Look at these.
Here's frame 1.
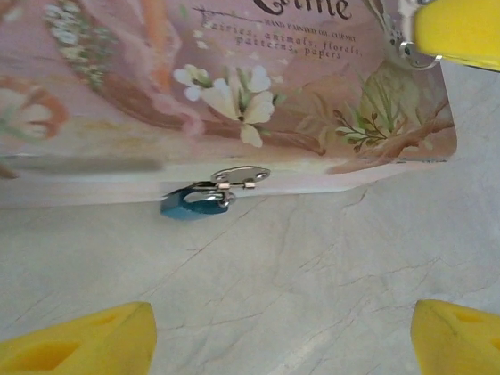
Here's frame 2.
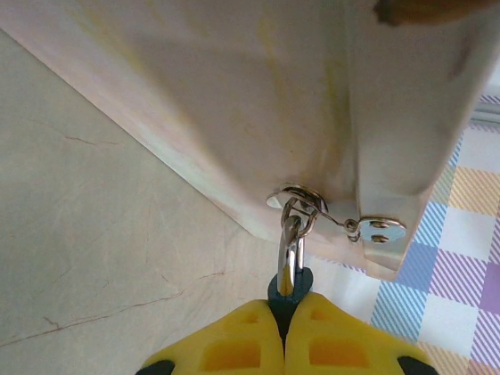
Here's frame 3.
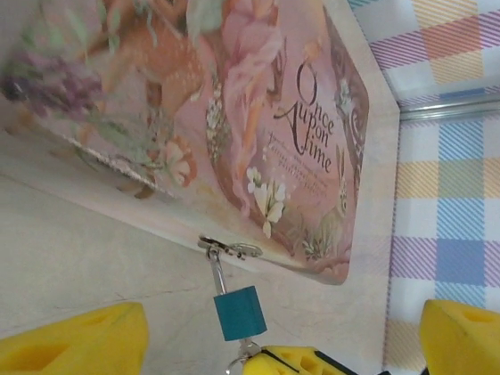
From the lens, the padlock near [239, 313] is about 17.8 centimetres away.
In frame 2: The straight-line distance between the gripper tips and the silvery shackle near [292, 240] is 2.2 centimetres.
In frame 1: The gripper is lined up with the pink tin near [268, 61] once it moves 0.5 centimetres to the left and 5.7 centimetres up.
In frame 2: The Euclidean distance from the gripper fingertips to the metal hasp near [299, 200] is 3.2 centimetres.
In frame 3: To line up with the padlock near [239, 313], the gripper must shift left.
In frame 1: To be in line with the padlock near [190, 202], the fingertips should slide 3.8 centimetres to the left.
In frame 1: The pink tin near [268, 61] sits 13.4 centimetres from the camera.
